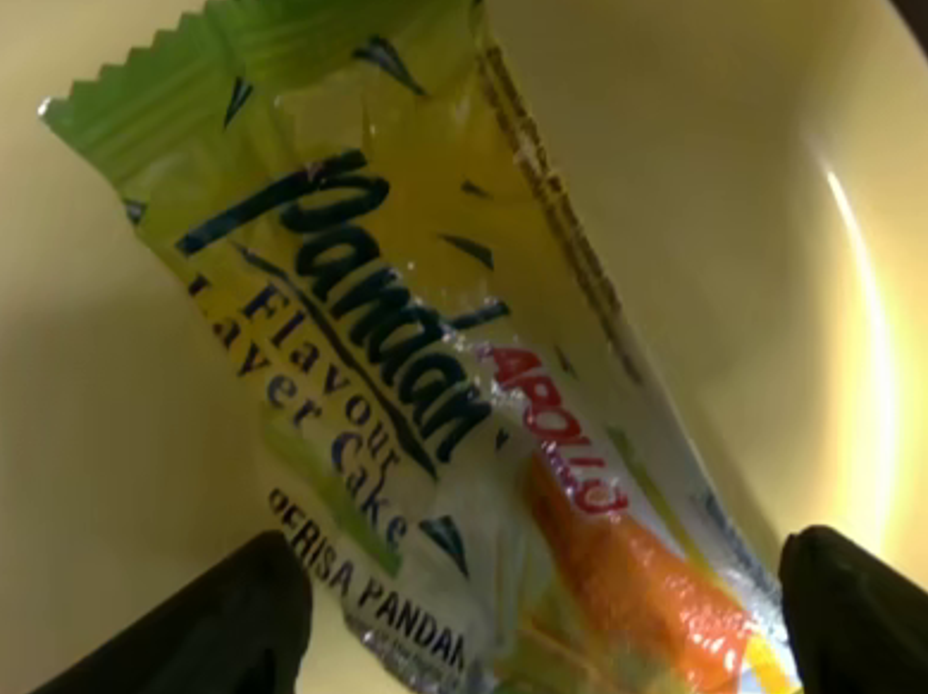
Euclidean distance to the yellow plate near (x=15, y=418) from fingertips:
61 mm.
